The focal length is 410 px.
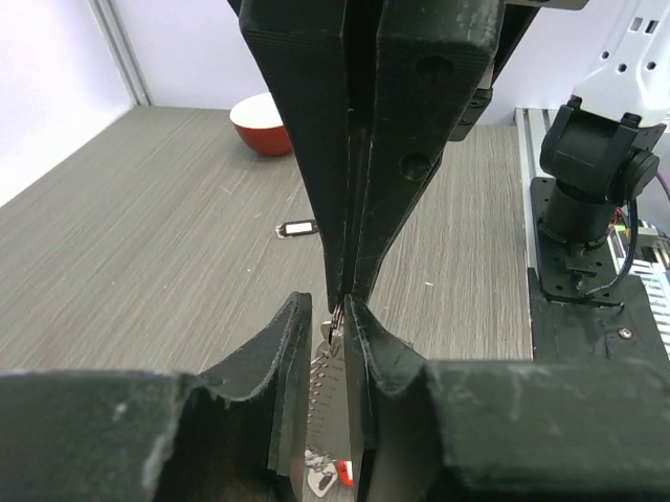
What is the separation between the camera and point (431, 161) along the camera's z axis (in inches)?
4.22

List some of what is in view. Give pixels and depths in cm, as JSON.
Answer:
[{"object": "silver key", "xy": [333, 387], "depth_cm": 18.1}, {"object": "small black fob", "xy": [296, 227], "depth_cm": 49.2}]

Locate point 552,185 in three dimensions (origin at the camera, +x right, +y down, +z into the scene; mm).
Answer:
(267, -83, 503)

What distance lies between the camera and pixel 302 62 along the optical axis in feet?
0.280

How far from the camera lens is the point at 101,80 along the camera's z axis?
0.748 meters

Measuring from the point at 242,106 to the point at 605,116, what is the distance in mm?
475

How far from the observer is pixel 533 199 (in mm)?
494

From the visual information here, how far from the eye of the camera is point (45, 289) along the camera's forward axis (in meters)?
0.454

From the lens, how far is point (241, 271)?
1.481 ft

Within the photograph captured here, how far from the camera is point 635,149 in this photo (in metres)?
0.329

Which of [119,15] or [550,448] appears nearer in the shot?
[550,448]

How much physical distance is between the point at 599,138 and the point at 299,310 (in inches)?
13.34

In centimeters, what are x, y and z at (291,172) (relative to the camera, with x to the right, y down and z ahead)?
(-6.3, -11.5, 58.5)

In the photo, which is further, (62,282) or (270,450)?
(62,282)

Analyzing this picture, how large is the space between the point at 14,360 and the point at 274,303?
25.2 cm

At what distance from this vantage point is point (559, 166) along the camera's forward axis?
1.223 feet

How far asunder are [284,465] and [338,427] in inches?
5.86

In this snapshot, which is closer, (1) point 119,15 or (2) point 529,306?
(2) point 529,306
